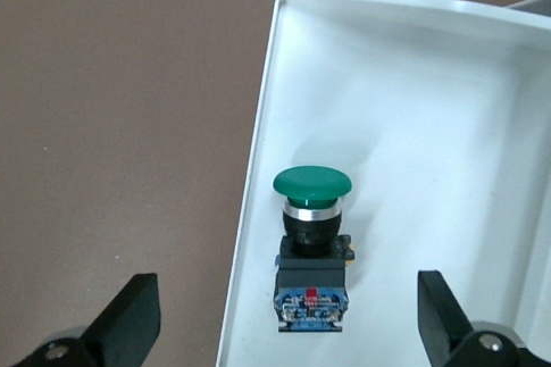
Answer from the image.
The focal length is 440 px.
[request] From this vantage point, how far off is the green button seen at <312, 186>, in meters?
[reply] About 0.213 meters.
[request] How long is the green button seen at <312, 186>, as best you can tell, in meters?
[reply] About 0.038 meters.
